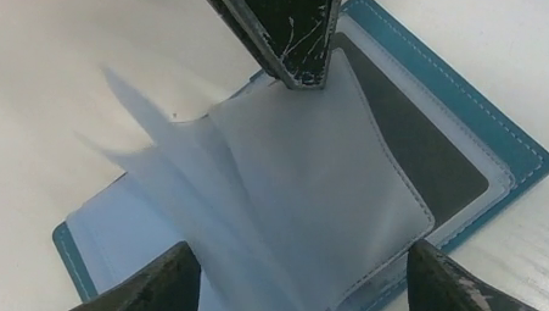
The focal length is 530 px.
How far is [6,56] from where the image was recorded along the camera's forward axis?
0.273 meters

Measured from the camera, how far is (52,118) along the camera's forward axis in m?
0.245

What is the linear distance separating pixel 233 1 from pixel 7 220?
147 millimetres

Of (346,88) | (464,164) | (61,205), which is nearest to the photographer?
(464,164)

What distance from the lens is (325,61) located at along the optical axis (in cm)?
18.0

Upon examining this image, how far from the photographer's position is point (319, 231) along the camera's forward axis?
0.178 m

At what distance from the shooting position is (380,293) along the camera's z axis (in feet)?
0.542

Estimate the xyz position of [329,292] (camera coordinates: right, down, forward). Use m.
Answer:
(0.018, 0.045, 0.170)

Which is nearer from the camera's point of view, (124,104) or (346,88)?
(346,88)

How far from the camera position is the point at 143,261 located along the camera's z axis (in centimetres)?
18.9

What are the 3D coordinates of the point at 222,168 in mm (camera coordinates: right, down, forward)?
(-19, 5, 195)

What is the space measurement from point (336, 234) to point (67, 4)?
186mm

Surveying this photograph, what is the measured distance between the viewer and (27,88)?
259mm

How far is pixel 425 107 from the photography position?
184 millimetres

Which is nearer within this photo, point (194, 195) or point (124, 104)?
point (194, 195)

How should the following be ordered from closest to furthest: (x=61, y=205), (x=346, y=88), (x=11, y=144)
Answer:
(x=346, y=88) < (x=61, y=205) < (x=11, y=144)

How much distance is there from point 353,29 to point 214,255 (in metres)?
0.101

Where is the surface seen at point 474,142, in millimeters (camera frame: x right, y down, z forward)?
(67, -4, 173)

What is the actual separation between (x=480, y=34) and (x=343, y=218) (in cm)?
8.4

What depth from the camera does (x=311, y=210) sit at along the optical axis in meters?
0.181

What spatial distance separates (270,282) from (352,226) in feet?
0.109

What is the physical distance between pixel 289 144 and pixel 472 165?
0.211 feet

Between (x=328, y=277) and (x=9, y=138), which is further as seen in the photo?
(x=9, y=138)
